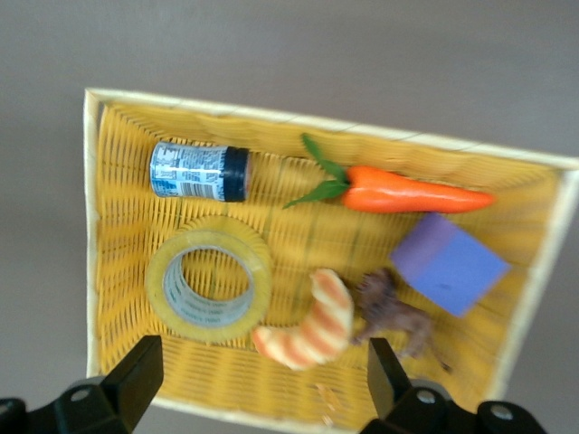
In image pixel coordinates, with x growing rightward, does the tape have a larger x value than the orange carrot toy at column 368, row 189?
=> no
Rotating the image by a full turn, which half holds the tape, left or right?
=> left
